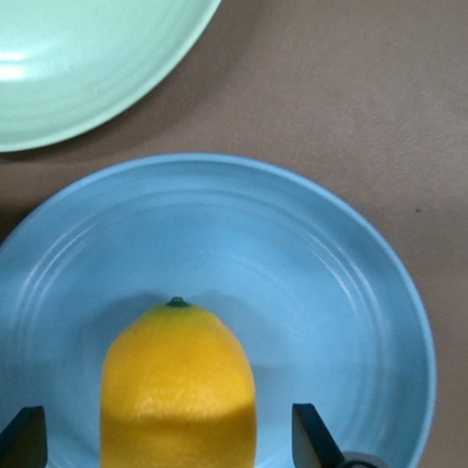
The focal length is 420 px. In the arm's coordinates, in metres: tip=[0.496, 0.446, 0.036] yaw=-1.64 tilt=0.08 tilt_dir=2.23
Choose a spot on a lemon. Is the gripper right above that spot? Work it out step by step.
Lemon: pixel (178, 408)
Going straight down, the gripper lands at: (169, 412)
Error right in the picture ≈ 0.006 m
Error up in the picture ≈ 0.014 m
Picture right, in the arm's axes = (cos(yaw), sin(yaw)) = (cos(-1.64), sin(-1.64)) = (-0.069, -0.998)
Picture up, in the arm's axes = (-sin(yaw), cos(yaw)) = (0.998, -0.069)
Move = error right × picture right + error up × picture up = 0.006 × (-0.069, -0.998) + 0.014 × (0.998, -0.069) = (0.014, -0.007) m
Target = tip + move = (0.496, 0.446) + (0.014, -0.007) = (0.510, 0.439) m
Length of the move = √(0.014² + (-0.007)²) = 0.016 m
Lined up (within 0.02 m)? 0.016 < 0.02, so yes
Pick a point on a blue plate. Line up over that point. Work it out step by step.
Blue plate: pixel (356, 313)
Going straight down, the gripper lands at: (169, 412)
Error right in the picture ≈ 0.079 m
Error up in the picture ≈ 0.033 m
Picture right, in the arm's axes = (cos(yaw), sin(yaw)) = (cos(-1.64), sin(-1.64)) = (-0.069, -0.998)
Picture up, in the arm's axes = (-sin(yaw), cos(yaw)) = (0.998, -0.069)
Move = error right × picture right + error up × picture up = 0.079 × (-0.069, -0.998) + 0.033 × (0.998, -0.069) = (0.027, -0.081) m
Target = tip + move = (0.496, 0.446) + (0.027, -0.081) = (0.523, 0.365) m
Length of the move = √(0.027² + (-0.081)²) = 0.085 m
Lined up to begin with (within 0.02 m)? 0.085 ≥ 0.02, so no
